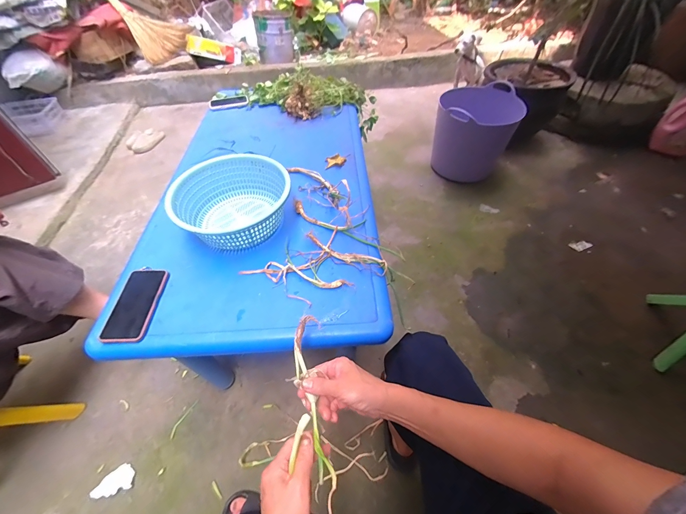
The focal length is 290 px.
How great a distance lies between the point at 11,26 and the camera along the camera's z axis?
1.751m

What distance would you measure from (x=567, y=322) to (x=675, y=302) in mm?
330

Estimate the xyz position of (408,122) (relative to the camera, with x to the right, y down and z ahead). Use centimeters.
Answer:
(46.4, -95.8, 206.3)

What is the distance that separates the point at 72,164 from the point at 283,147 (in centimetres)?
158.7

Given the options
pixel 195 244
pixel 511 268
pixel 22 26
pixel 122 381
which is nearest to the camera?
pixel 195 244

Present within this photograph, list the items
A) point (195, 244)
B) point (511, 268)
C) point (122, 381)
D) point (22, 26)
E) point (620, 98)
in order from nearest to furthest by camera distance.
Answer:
point (195, 244), point (122, 381), point (511, 268), point (620, 98), point (22, 26)

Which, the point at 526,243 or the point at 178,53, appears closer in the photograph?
the point at 526,243

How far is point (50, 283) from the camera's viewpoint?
0.743 m

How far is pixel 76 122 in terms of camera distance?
1.940 meters

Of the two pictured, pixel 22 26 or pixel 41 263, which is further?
pixel 22 26

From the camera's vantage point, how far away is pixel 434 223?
142.1 cm

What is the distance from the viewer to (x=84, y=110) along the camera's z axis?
6.414 ft

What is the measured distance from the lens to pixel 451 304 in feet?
3.652

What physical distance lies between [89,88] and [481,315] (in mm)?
2749

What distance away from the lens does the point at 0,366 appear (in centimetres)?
69.2

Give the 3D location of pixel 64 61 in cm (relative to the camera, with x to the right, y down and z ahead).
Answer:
(-172.9, -121.7, 181.2)

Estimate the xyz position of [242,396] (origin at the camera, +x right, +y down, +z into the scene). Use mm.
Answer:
(-321, 447, 933)

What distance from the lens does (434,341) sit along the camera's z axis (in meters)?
0.573

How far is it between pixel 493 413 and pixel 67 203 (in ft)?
6.583

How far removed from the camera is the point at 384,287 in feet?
2.055

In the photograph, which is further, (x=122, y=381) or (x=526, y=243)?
(x=526, y=243)

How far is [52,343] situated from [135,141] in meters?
1.301

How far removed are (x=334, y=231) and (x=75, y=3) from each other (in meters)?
2.484
